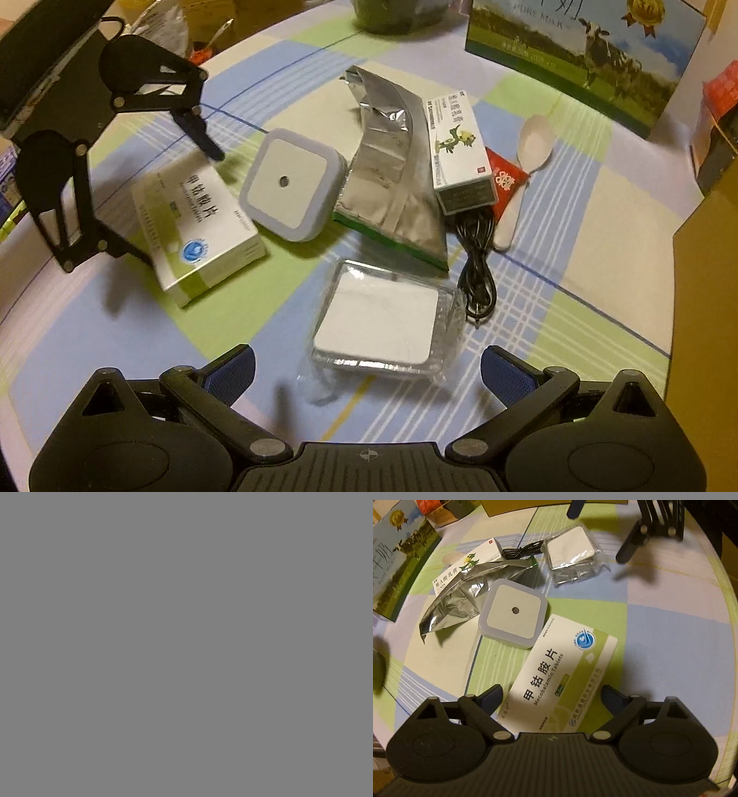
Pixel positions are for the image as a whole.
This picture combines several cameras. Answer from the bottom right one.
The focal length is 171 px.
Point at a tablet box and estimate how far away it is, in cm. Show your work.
Pixel: (562, 676)
Edges: (523, 665), (592, 698)
Apparent span = sqrt((592 - 523)^2 + (698 - 665)^2) = 76 px
Actual span ≈ 6.7 cm
Depth = focal length * actual span / apparent span = 171 * 6.7 / 76 = 15.1 cm
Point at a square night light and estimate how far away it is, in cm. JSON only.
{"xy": [514, 611], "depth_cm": 16.0}
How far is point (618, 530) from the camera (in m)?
0.221
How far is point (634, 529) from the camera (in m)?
0.112
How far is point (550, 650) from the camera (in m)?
0.152
